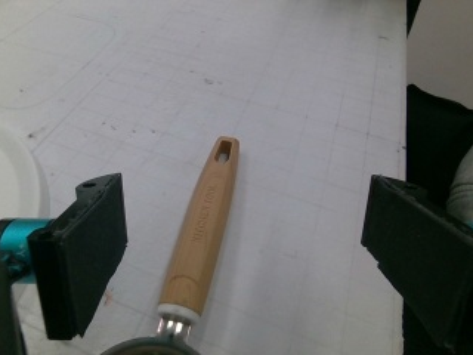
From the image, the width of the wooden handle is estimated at two centimetres.
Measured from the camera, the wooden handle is sixteen centimetres away.
